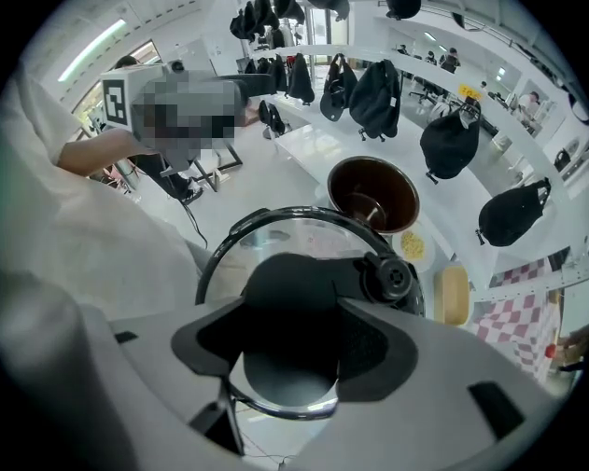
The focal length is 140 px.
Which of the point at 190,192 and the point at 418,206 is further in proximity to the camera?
the point at 190,192

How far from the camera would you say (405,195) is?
11.31 inches

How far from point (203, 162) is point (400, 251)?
219.0 centimetres

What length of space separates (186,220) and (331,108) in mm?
1615

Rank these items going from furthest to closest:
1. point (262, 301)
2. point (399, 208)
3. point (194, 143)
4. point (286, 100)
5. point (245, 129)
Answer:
1. point (245, 129)
2. point (286, 100)
3. point (399, 208)
4. point (194, 143)
5. point (262, 301)

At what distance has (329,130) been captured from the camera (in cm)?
59.4

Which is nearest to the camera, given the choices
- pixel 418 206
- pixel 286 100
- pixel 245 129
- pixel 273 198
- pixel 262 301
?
pixel 262 301

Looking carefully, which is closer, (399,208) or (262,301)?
(262,301)

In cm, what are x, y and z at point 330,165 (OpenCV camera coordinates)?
(30.8, -58.9, 108.8)

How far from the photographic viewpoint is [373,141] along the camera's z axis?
51.4 centimetres

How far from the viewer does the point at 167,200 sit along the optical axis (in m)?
1.450

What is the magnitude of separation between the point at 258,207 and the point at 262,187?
0.223 meters

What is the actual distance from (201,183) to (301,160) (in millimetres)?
1211

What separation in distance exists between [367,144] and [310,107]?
0.418m

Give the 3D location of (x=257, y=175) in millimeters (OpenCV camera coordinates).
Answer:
(-392, -625, 1377)

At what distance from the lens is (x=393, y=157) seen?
1.591ft

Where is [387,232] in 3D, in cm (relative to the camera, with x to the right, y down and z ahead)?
(17.9, -0.4, 24.1)

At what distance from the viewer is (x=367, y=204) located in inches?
15.65

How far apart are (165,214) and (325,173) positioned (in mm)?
1890

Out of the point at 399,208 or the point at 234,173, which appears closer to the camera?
the point at 399,208

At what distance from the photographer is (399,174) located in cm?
28.8

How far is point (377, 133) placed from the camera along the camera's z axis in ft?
1.276

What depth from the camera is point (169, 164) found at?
0.469 ft
